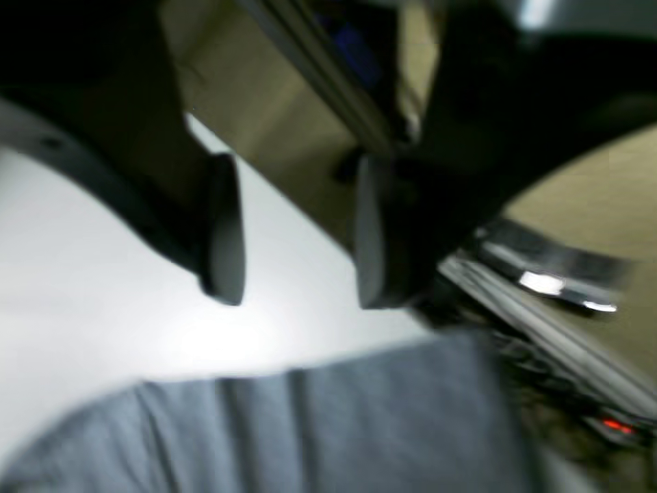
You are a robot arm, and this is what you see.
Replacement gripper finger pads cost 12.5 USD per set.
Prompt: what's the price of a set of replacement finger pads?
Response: A set costs 12.5 USD.

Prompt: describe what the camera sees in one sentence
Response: Two dark gripper fingers hang over a white surface with a grey cloth on it, with a brownish floor and some blurry equipment off to the side.

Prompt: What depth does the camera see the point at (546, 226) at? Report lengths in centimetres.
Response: about 84.7 cm

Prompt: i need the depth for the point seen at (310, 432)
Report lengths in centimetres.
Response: about 17.4 cm

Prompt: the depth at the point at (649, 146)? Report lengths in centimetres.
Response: about 80.2 cm

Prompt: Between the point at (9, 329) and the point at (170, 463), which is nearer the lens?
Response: the point at (170, 463)

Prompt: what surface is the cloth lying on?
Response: A white tabletop

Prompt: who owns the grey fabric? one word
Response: Unknown

